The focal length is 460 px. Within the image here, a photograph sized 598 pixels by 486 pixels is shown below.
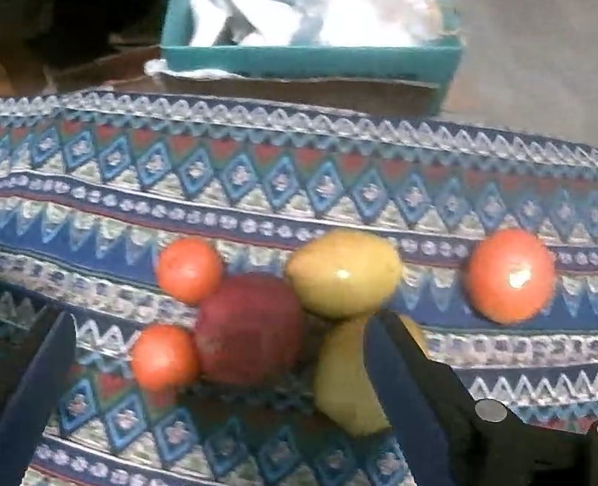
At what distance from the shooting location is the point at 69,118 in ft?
1.220

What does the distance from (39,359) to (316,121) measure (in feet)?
1.061

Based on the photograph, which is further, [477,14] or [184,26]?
[477,14]

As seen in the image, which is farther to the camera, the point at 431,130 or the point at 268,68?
the point at 268,68

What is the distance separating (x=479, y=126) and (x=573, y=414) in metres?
0.253

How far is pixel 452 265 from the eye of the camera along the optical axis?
1.148ft

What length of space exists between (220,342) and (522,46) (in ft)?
3.712

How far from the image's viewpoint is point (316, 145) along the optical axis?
37.0cm

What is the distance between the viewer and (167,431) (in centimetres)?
28.5

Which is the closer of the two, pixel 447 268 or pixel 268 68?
pixel 447 268

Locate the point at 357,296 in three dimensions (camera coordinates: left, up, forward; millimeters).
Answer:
(-37, -34, 287)

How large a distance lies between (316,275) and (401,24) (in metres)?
0.355

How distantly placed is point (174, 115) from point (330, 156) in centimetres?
13.9

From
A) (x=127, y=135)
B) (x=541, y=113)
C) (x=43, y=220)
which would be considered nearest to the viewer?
(x=43, y=220)

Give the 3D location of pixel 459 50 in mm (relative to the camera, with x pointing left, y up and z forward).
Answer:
(-191, 210, 469)

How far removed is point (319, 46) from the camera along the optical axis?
0.463m

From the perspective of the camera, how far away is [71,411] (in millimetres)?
277

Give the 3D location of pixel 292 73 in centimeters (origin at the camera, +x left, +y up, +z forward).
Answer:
(0.4, 19.0, 49.4)

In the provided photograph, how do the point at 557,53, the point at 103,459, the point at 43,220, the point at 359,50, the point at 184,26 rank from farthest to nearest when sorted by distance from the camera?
1. the point at 557,53
2. the point at 184,26
3. the point at 359,50
4. the point at 43,220
5. the point at 103,459

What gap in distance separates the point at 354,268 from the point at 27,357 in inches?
8.80

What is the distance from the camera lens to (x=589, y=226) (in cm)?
35.3

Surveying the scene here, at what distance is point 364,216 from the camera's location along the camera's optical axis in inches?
14.30

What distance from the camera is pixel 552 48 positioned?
40.28 inches
